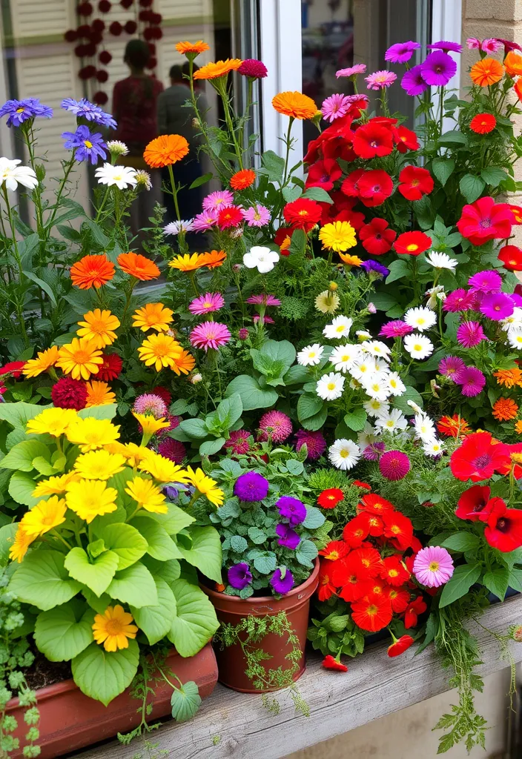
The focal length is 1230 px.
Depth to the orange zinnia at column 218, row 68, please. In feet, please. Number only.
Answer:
6.1
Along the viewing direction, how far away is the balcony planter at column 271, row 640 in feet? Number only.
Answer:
5.3
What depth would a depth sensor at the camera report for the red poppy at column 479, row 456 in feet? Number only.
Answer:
5.4
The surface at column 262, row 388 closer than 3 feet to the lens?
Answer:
no
